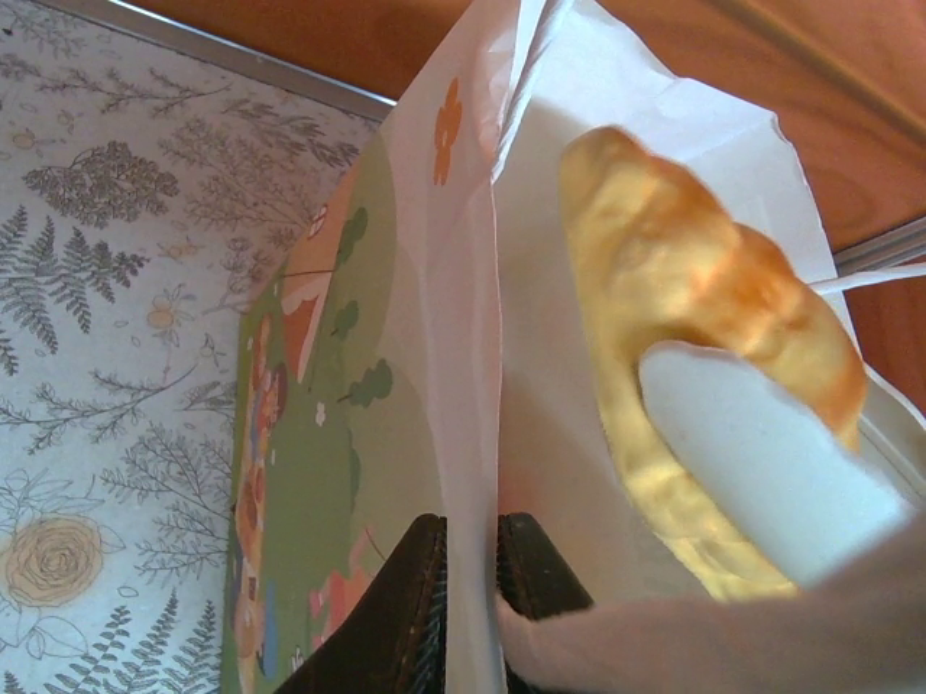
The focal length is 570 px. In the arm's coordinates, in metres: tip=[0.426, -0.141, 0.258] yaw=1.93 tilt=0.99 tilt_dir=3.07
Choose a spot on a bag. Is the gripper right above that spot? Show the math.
Bag: at (381, 386)
Spot straight below the gripper: (223, 570)
Error right in the image ≈ 0.010 m
Error up in the image ≈ 0.050 m
Image right, in the arm's axes = (cos(yaw), sin(yaw)) = (cos(1.93), sin(1.93)) = (-0.352, 0.936)
Image up, in the arm's axes = (-sin(yaw), cos(yaw)) = (-0.936, -0.352)
Move = error right · image right + error up · image up = 0.010 · (-0.352, 0.936) + 0.050 · (-0.936, -0.352) = (-0.050, -0.008) m
Goal = tip + move = (0.426, -0.141) + (-0.050, -0.008) = (0.376, -0.149) m
Length of the move = √((-0.050)² + (-0.008)²) = 0.051 m
Lined up (within 0.02 m)? 0.051 ≥ 0.02, so no
